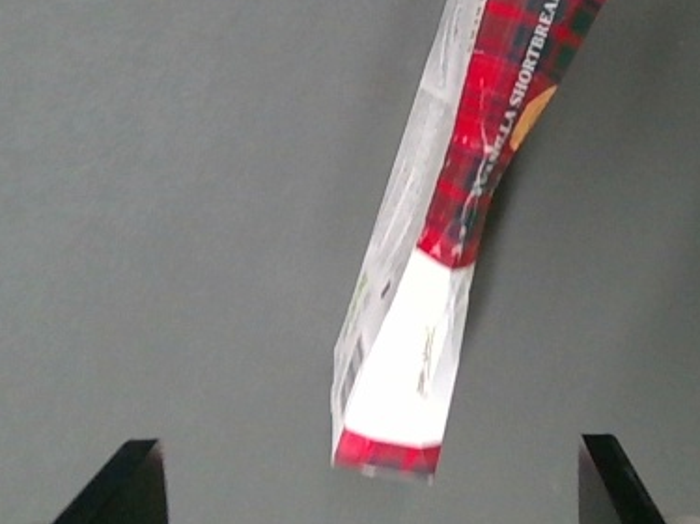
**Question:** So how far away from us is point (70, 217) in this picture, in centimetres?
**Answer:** 34.2 centimetres

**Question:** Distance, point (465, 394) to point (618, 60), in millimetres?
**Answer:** 186 millimetres

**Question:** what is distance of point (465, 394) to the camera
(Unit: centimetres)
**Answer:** 38.3 centimetres

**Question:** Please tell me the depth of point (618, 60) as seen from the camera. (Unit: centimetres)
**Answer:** 32.7 centimetres

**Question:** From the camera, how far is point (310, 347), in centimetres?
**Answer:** 36.9 centimetres

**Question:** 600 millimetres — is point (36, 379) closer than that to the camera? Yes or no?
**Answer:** Yes

